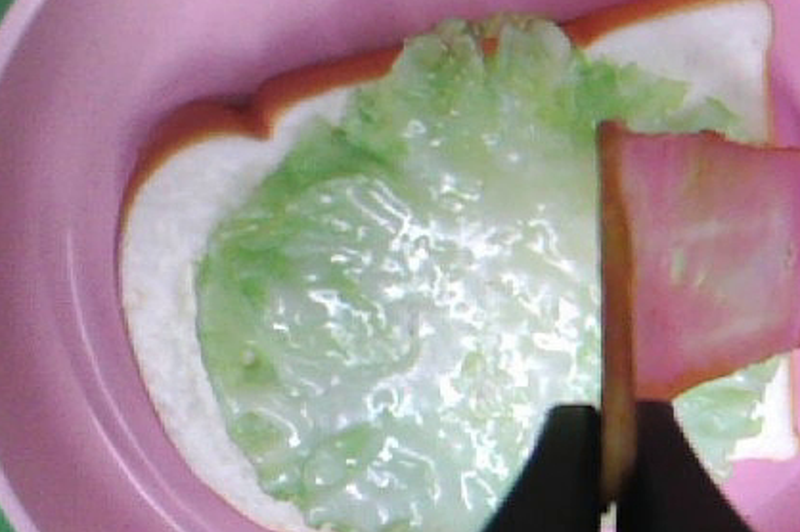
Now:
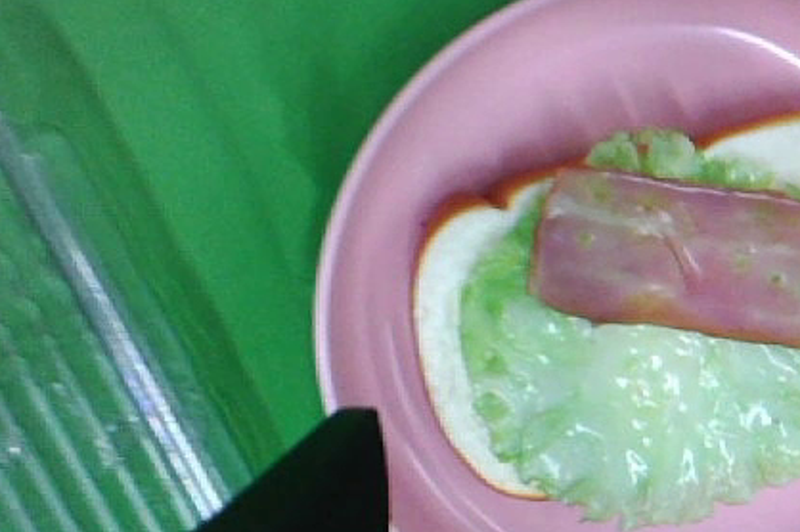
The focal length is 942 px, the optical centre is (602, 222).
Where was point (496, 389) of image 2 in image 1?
[263, 406]
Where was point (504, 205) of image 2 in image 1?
[264, 131]
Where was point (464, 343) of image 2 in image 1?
[206, 342]
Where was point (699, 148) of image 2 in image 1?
[577, 44]
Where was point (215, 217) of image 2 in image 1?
out of view
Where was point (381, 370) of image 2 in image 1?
[83, 377]
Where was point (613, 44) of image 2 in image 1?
out of view
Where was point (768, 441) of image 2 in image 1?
hidden
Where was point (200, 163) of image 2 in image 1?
out of view
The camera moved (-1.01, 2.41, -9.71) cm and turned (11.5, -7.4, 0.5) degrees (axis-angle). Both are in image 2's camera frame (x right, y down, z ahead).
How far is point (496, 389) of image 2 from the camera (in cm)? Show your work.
Same point in image 1: (263, 406)
Lens distortion: small
With the camera's turn undone = (263, 406) rotated by (-11.5, 7.4, -0.5) degrees = (382, 605)
Disparity in y = 605 - 389 = 216 px
Pixels from centre = 605 - 222 = 383 px
Depth = (focal length * move down - pixels from centre * move ahead) / disparity = (942 * 2.41 - 383 * (-9.71)) / 216 = (2270.22 - (-3718.93)) / 216 = 5989.15 / 216 = 27.7 cm
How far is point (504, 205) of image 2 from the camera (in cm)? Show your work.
Same point in image 1: (264, 131)
Lens distortion: small
With the camera's turn undone = (264, 131) rotated by (-11.5, 7.4, -0.5) degrees = (396, 323)
Disparity in y = 323 - 205 = 118 px
Pixels from centre = 323 - 222 = 101 px
Depth = (focal length * move down - pixels from centre * move ahead) / disparity = (942 * 2.41 - 101 * (-9.71)) / 118 = (2270.22 - (-980.71)) / 118 = 3250.93 / 118 = 27.6 cm
